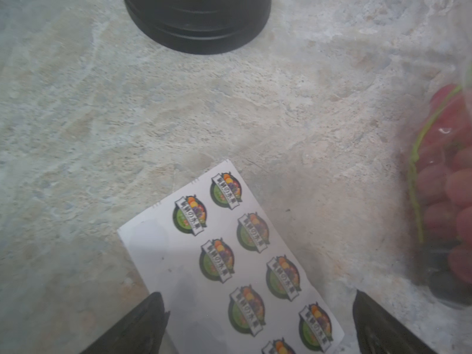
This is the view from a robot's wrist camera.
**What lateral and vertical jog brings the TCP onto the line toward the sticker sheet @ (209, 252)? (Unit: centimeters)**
Move the gripper 2.8 cm to the left and 0.6 cm up.

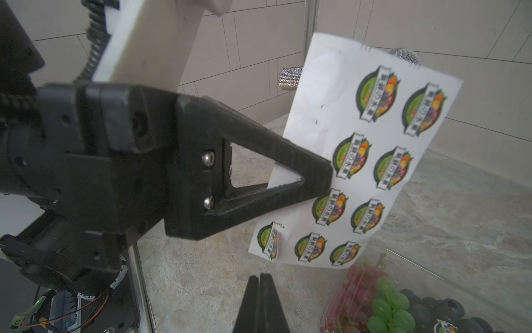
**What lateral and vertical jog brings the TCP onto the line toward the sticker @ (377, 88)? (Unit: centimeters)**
Move the gripper 5.7 cm to the right and 8.3 cm up.

